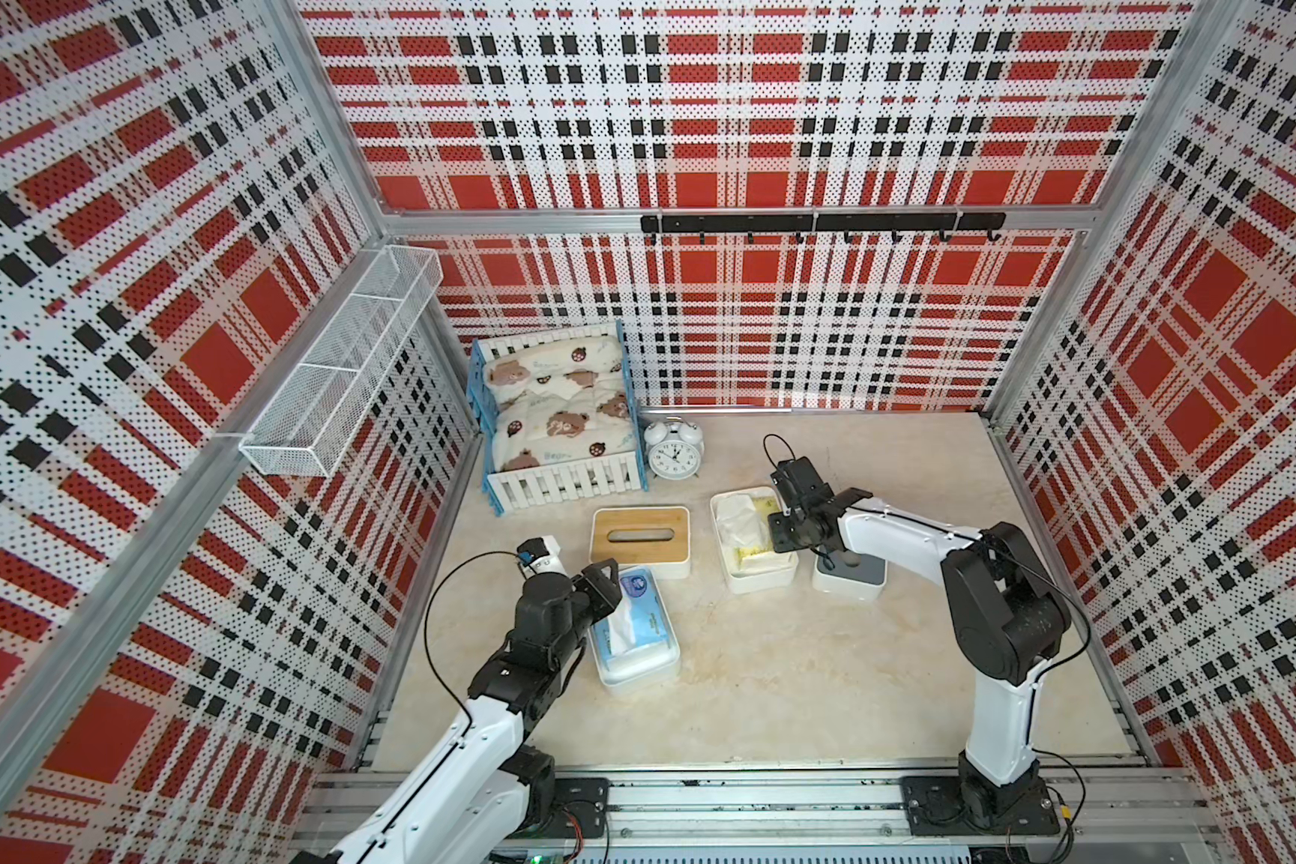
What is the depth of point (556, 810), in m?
0.743
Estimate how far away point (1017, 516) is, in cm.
107.1
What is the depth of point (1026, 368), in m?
1.137
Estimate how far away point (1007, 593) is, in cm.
55.1
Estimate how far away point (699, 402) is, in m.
1.284
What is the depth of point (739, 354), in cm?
118.6
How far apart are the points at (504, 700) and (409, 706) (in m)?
0.381
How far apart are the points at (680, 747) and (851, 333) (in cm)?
83.8
